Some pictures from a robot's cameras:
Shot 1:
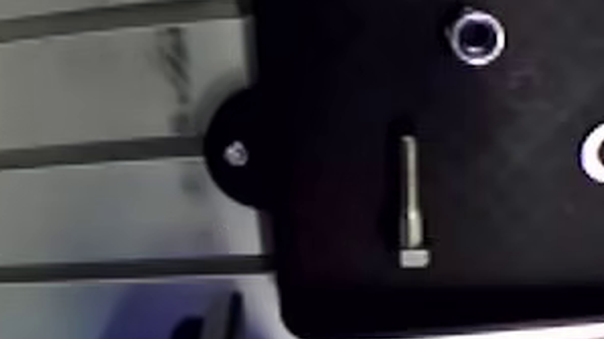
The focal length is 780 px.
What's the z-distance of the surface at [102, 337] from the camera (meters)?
0.314 meters
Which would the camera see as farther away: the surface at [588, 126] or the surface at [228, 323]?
the surface at [588, 126]
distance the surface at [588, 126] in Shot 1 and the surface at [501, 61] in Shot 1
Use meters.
0.042 meters
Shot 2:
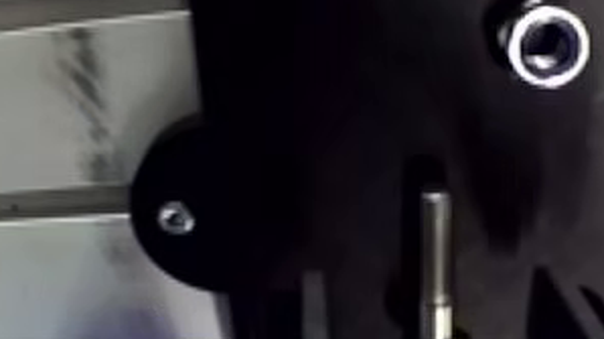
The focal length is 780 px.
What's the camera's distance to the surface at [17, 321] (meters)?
0.206 meters
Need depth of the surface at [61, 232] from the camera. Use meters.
0.194 meters
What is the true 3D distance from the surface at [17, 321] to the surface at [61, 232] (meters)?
0.034 meters
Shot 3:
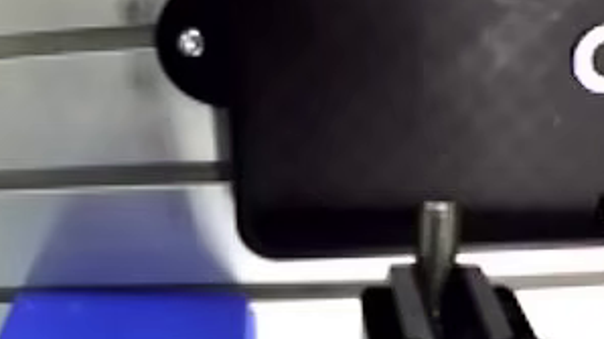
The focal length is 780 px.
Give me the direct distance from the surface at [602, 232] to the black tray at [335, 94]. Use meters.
0.111 meters
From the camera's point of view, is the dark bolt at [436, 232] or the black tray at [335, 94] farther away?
the black tray
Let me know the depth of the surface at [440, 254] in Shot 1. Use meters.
0.292 meters
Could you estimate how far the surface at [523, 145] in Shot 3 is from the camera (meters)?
0.263 meters
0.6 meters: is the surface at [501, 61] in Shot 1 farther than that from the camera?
no
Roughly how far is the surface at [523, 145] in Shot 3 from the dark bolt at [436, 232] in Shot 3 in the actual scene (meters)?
0.106 meters
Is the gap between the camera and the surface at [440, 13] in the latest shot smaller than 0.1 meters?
no
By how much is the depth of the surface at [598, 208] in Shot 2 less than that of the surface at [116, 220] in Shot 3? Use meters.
0.094 meters
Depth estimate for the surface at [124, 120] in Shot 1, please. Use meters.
0.278 meters
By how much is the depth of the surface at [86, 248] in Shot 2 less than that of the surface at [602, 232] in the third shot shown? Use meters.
0.074 meters
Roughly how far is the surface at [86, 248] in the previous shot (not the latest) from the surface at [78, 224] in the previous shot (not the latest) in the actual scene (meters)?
0.007 meters
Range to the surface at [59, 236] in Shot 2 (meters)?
0.194 meters
